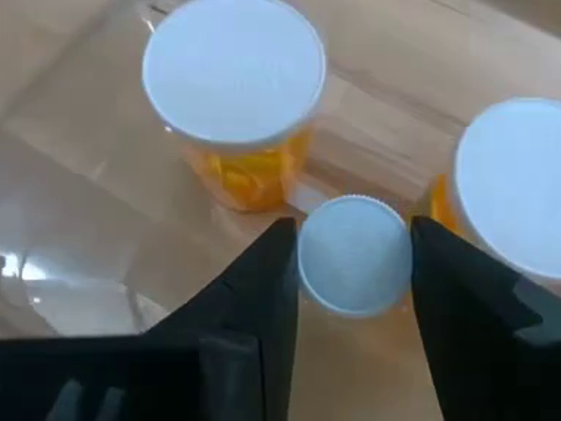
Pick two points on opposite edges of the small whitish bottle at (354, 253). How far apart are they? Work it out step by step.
Actual size ≈ 2.6 cm
Edges: (354, 195), (354, 315)
Apparent size = 315 - 195 = 120 px
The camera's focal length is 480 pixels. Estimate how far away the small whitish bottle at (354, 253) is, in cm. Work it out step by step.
Distance = focal length × actual size / apparent size = 480 × 2.6 / 120 = 10.4 cm
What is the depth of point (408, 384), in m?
0.146
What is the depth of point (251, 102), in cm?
10.7
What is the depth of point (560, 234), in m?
0.101
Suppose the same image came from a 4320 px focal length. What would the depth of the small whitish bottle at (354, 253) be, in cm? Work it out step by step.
Distance = focal length × actual size / apparent size = 4320 × 2.6 / 120 = 93.6 cm
